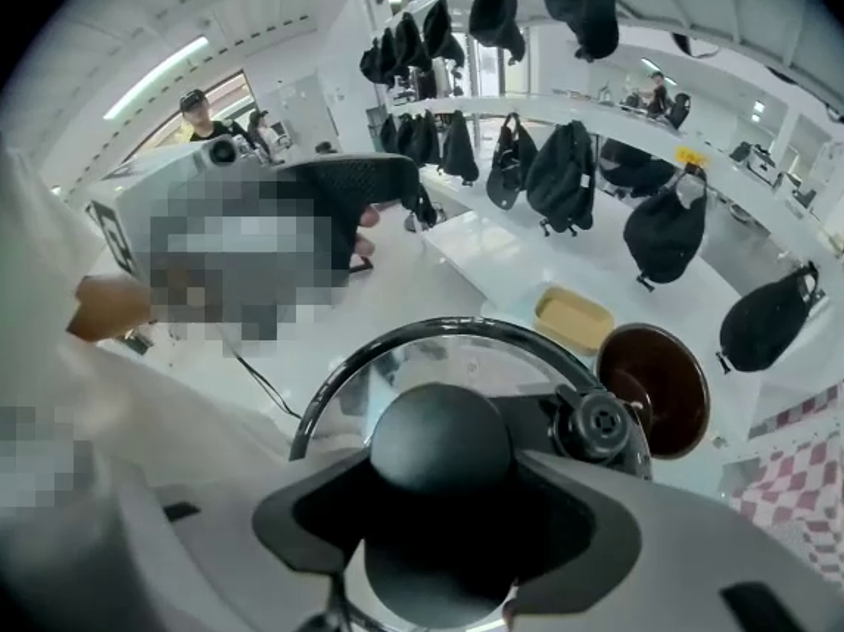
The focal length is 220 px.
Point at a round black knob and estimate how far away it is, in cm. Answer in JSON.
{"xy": [436, 438], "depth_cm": 9.5}
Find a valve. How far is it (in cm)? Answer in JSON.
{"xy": [597, 423], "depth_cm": 10.4}
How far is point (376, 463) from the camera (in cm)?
9.1
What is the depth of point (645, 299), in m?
0.480
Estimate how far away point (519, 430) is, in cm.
12.2
